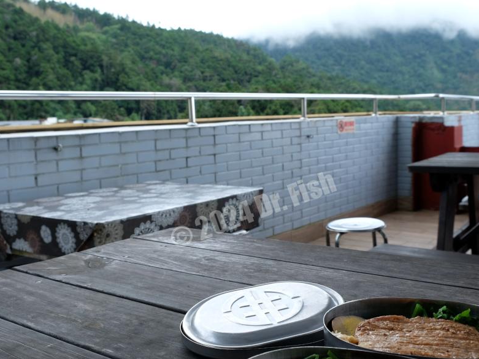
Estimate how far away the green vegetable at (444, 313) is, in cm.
69.2
